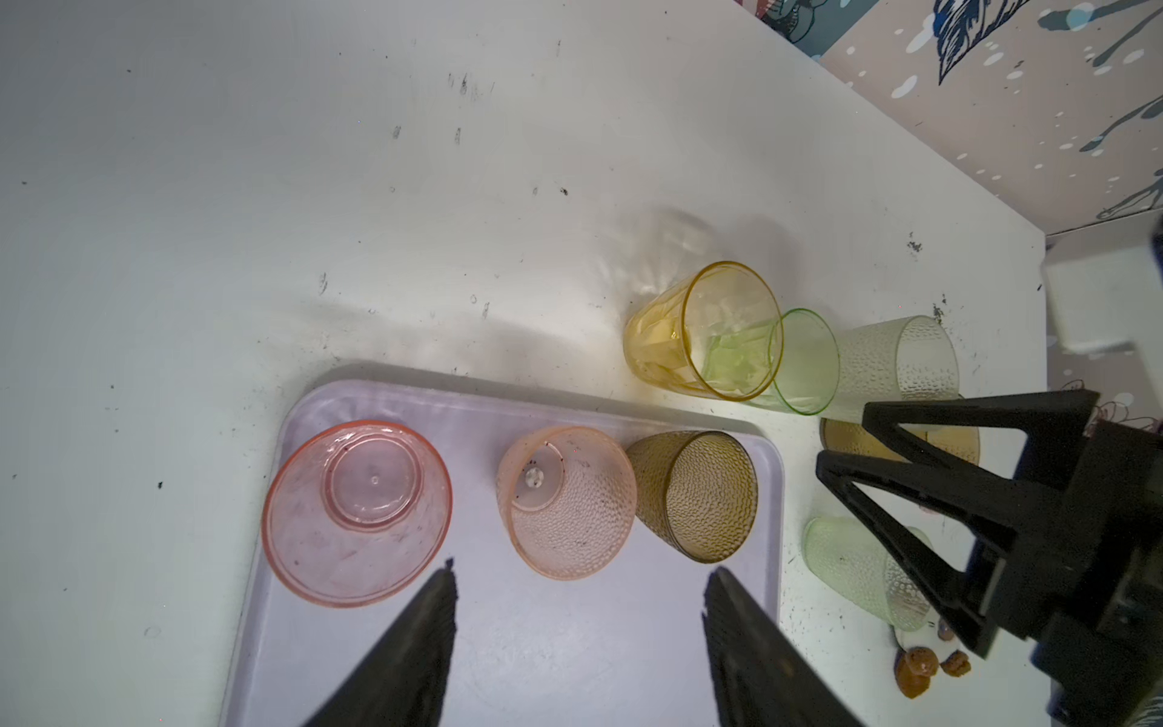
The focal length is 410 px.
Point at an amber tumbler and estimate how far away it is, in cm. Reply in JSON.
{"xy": [721, 495], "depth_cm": 28.4}
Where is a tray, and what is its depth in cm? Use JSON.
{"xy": [591, 649], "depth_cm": 29.3}
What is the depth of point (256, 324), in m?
0.23
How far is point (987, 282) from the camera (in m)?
0.56
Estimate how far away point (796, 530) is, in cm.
38.7
